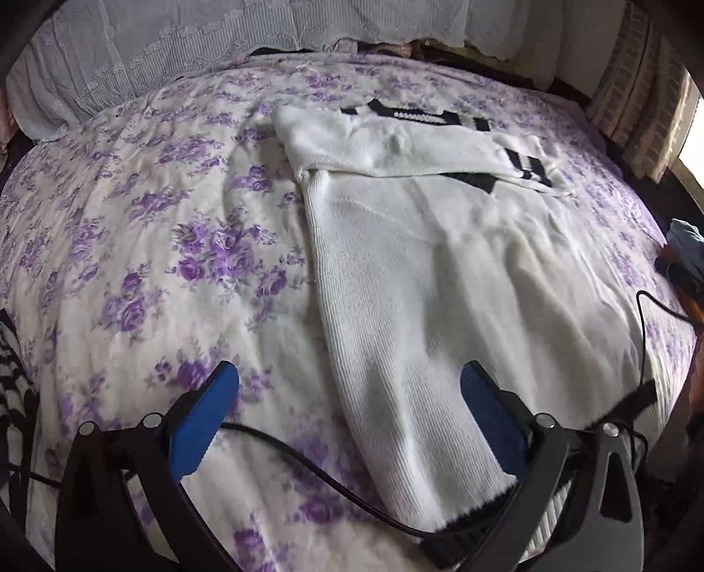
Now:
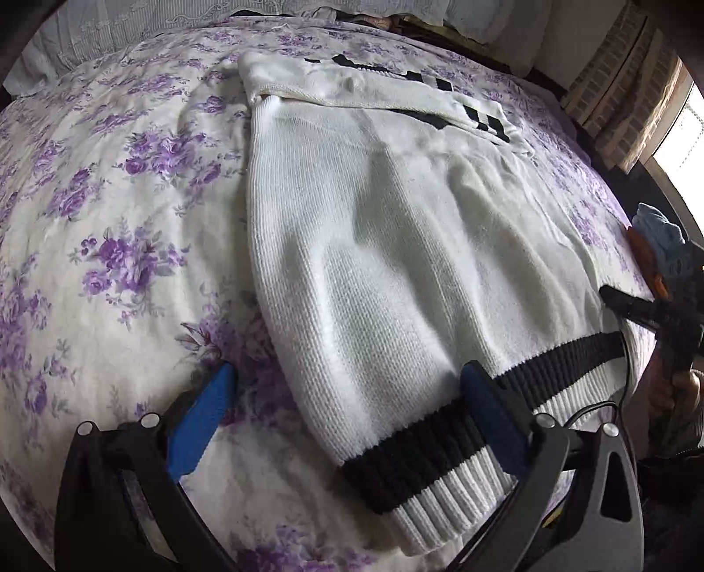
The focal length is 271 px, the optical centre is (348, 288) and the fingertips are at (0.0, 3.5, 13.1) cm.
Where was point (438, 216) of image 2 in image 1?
[499, 317]
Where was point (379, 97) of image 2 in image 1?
[428, 161]
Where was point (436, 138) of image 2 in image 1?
[489, 207]
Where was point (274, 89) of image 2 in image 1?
[321, 164]
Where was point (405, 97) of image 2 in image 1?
[452, 157]
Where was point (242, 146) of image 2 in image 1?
[302, 243]
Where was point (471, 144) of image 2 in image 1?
[521, 204]
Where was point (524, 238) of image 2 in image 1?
[573, 320]
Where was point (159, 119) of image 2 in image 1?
[203, 202]
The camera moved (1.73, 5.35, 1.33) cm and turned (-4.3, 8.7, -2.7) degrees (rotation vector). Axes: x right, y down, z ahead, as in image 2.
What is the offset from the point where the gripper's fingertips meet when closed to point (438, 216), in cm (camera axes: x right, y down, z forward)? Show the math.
Match in image 1: (499, 317)
Lens distortion: too large to triangulate
Depth ≈ 15.1 cm
Right of the camera ≈ 5.4 cm
Down from the camera ≈ -4.3 cm
From the fingertips = (right, down, depth) - fingertips = (5.4, -4.3, 15.1) - (0.0, 3.5, 13.1) = (5.4, -7.8, 2.0) cm
Would the fingertips close on that exact spot? no
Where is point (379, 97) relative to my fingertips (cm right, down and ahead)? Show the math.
Match in image 1: (428, 161)
Lens distortion: too large to triangulate
Depth ≈ 22.5 cm
Right of the camera ≈ 3.1 cm
Down from the camera ≈ -19.6 cm
From the fingertips = (right, down, depth) - fingertips = (3.1, -19.6, 22.5) - (0.0, 3.5, 13.1) = (3.1, -23.1, 9.4) cm
Would the fingertips close on that exact spot? no
